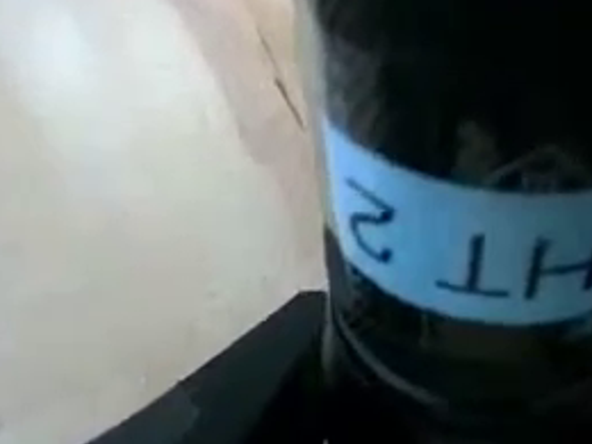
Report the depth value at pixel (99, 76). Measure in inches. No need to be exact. 6
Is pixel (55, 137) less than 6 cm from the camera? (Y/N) N
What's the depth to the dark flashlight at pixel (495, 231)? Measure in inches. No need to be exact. 2
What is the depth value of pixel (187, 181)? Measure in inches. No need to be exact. 6
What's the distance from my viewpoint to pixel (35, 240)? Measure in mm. 137
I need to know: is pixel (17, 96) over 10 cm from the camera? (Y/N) Y
